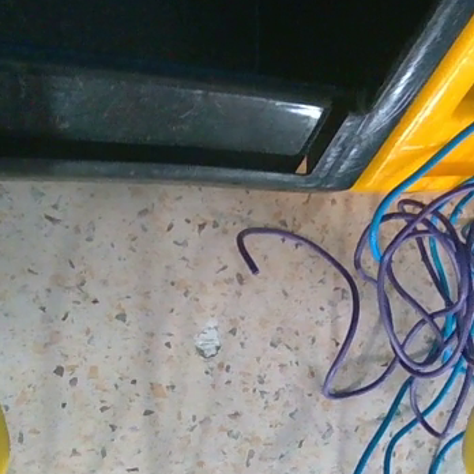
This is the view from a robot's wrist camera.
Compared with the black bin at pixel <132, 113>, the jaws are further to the right in the image.
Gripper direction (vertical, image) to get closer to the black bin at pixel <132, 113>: up.
